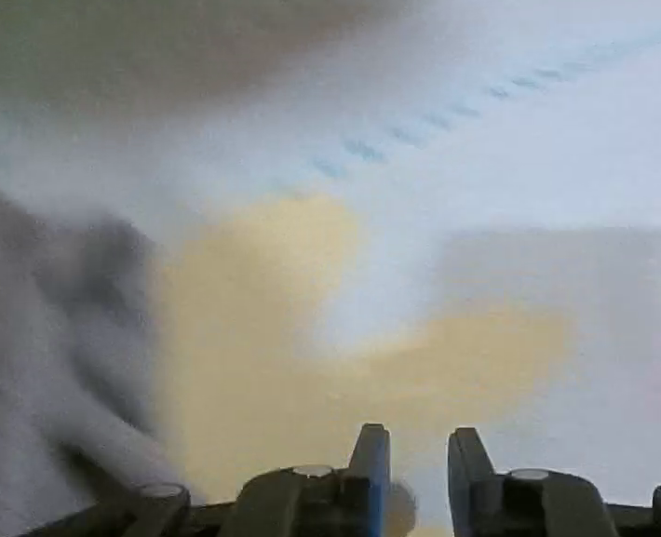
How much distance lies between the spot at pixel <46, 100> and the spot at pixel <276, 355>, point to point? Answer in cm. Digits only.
24.3

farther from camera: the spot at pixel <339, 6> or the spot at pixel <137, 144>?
spot at pixel <339, 6>

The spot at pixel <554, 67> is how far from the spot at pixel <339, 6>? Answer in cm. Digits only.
14.3

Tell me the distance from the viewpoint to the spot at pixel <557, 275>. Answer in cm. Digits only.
23.5

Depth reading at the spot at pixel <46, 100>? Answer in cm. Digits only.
37.3

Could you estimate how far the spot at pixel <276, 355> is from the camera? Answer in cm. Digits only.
22.7

